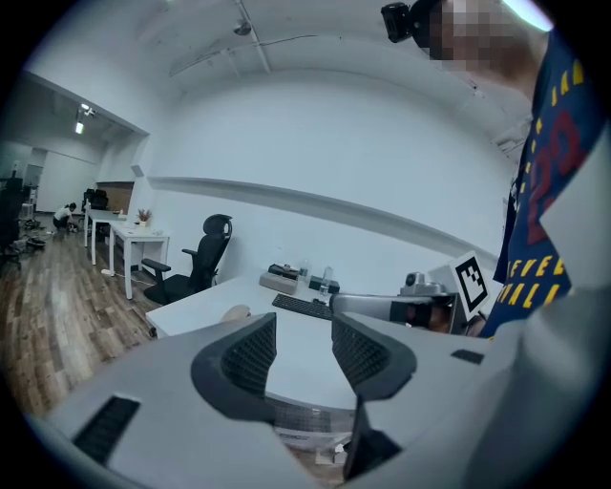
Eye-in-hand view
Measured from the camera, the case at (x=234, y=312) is 46.3cm away.
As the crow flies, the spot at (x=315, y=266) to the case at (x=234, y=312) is 85.4cm.
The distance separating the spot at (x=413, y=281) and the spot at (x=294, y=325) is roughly 55.7cm.
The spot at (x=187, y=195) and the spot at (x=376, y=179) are 205.7cm apart.
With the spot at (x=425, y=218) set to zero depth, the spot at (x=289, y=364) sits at -61.1cm.
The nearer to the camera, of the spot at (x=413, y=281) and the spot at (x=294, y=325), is the spot at (x=413, y=281).
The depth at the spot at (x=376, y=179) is 102.4cm.
